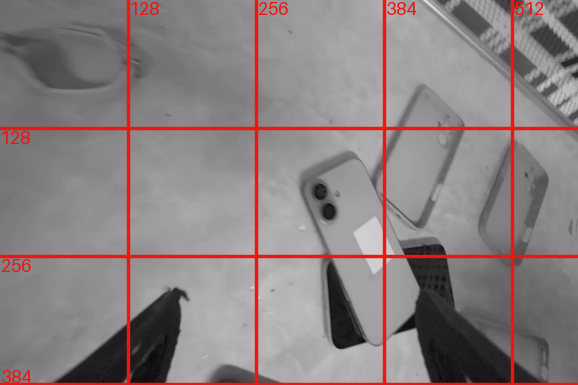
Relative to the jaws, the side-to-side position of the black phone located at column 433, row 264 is 14 cm right.
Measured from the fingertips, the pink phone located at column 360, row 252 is 15 cm away.
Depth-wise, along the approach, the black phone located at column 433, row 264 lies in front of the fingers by 13 cm.
